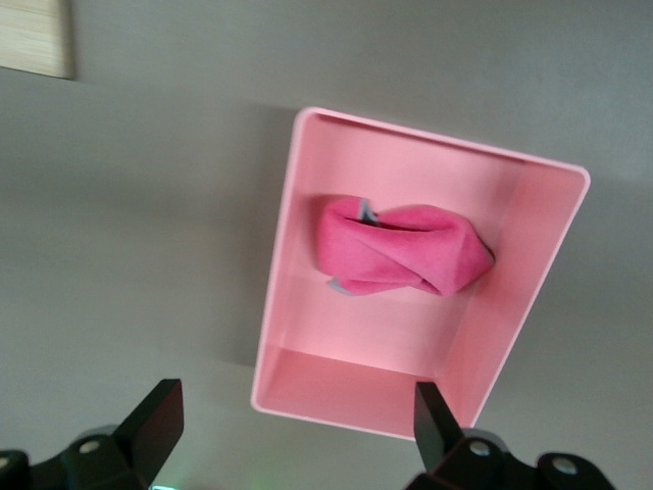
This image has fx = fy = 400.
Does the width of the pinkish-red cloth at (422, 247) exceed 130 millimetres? no
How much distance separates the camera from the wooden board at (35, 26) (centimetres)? about 37.3 centimetres
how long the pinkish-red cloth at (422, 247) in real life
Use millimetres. about 184 millimetres
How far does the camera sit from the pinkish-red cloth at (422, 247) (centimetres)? about 39.6 centimetres
